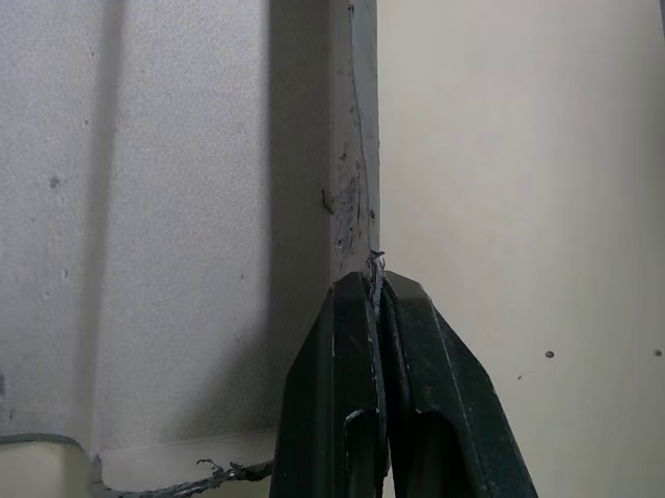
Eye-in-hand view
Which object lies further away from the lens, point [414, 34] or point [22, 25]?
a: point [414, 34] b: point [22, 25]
a
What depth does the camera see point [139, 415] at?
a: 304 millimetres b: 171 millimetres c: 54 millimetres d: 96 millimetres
d
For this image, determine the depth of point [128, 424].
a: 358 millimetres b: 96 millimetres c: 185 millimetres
b
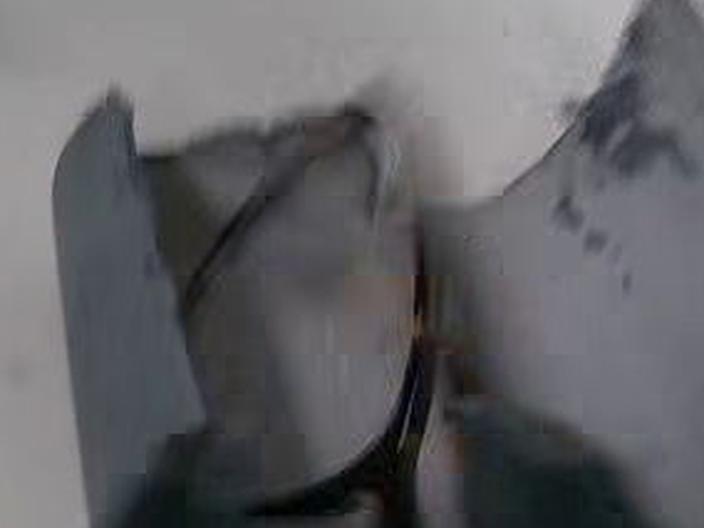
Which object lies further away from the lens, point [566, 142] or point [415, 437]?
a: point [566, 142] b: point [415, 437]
a
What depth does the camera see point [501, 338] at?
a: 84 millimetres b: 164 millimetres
b
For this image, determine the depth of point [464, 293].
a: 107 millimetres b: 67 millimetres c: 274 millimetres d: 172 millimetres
d
